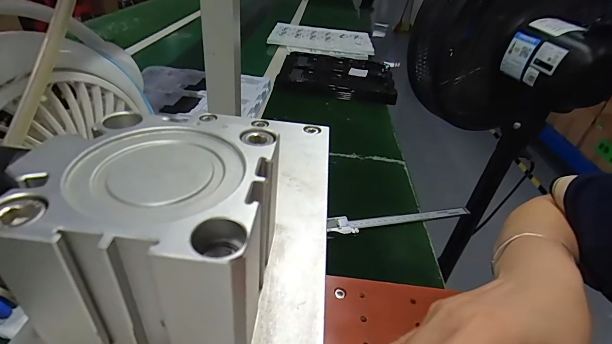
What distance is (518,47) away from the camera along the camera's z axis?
1.768 feet

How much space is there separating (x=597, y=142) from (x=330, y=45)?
5.252ft

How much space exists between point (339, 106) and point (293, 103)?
0.368 ft

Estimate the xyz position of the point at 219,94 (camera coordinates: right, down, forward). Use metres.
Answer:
(-0.121, -0.108, 0.470)

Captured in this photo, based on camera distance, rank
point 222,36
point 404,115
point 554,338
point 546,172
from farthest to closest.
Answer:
point 546,172, point 404,115, point 222,36, point 554,338

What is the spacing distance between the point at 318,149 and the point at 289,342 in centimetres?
10.0

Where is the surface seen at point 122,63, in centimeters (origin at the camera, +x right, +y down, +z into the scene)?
(-18.3, -10.8, 33.6)

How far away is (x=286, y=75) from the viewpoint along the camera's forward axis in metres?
0.905

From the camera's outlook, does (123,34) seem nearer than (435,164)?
No

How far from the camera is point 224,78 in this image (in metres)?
0.461

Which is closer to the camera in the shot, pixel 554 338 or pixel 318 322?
pixel 318 322

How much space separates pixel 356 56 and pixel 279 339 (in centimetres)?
118.3

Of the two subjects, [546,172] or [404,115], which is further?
[546,172]

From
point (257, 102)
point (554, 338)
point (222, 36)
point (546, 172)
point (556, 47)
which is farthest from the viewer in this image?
point (546, 172)

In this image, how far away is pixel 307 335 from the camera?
0.307 feet

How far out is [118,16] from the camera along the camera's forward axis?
1.256 m

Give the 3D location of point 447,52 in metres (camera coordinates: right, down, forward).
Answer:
(0.255, -0.215, 0.612)

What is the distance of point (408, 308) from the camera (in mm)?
258

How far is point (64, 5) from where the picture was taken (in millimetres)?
199

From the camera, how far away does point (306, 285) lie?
107 mm

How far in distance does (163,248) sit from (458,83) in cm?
65.6

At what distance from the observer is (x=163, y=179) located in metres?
0.081

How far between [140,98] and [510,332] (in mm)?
367
